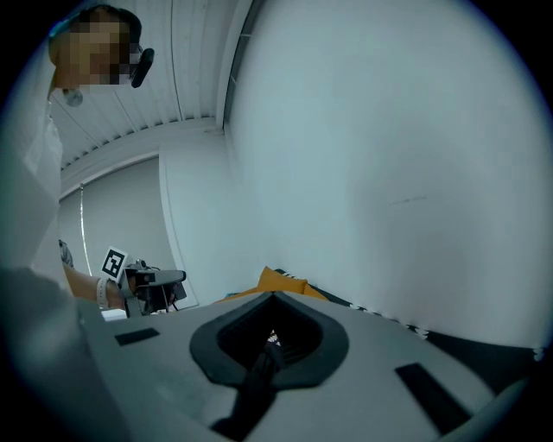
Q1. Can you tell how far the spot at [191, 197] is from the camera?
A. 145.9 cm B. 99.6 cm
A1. A.

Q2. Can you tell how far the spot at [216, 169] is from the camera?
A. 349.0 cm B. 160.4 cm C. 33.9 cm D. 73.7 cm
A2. B.

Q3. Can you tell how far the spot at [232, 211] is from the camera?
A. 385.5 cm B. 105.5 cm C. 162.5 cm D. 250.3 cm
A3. C.

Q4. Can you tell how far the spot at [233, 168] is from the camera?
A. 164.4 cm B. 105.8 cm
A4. A.

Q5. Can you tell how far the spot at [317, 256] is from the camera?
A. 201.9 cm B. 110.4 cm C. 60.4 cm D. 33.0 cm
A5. C.

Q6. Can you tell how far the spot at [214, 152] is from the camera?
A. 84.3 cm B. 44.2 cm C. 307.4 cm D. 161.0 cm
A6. D.

